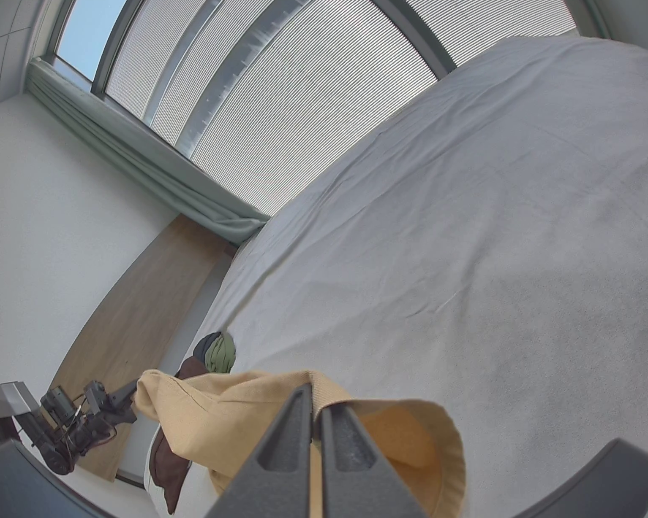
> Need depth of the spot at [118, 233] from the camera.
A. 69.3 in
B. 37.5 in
B
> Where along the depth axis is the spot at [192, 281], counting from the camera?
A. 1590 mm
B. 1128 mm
B
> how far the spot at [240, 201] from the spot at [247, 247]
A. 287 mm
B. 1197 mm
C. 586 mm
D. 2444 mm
A
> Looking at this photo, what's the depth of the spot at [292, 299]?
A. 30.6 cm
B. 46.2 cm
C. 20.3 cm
B
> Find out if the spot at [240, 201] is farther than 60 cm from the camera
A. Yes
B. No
A
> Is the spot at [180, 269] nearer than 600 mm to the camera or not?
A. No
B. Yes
A
